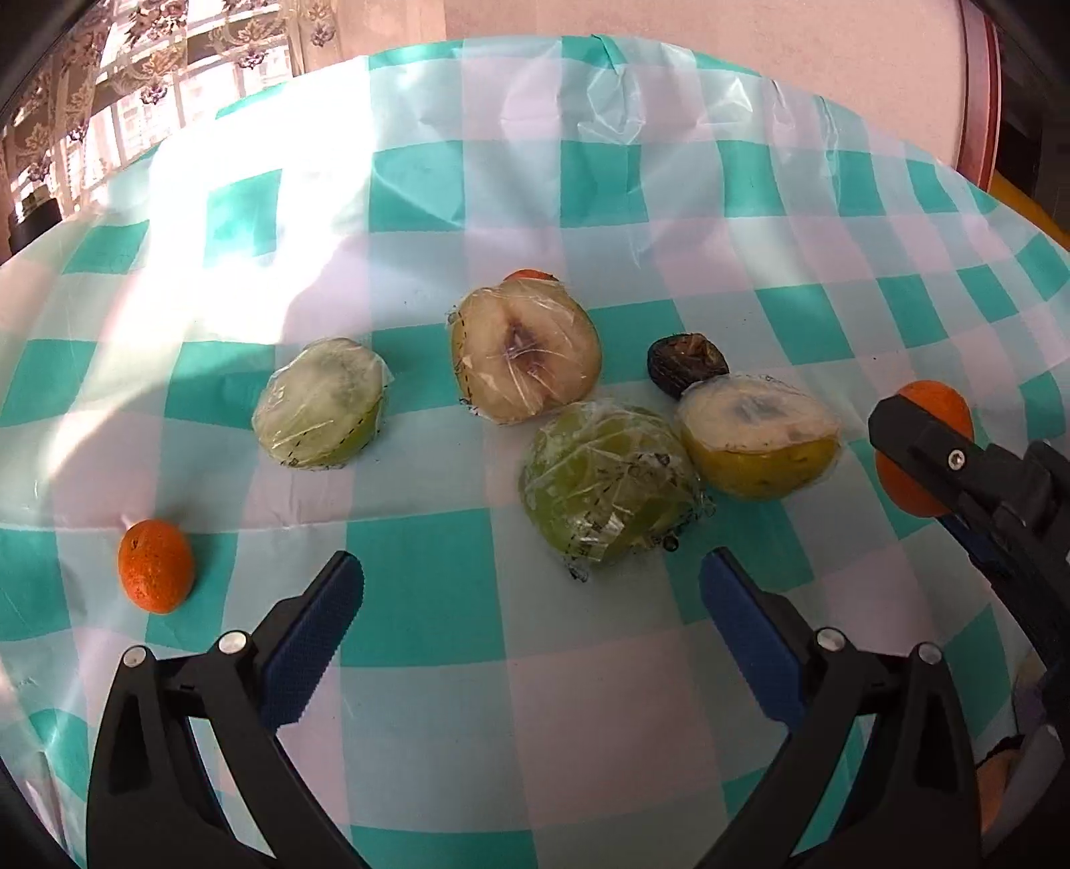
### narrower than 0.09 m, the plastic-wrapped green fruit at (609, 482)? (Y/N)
Y.

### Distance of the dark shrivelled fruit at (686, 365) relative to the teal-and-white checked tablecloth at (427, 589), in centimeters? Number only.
13.8

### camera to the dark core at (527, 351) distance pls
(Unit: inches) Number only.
6.4

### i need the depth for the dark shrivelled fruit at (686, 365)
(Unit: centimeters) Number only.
17.0

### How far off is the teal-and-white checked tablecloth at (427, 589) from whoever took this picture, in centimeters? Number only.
13.0

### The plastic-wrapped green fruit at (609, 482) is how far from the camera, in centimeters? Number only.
11.5

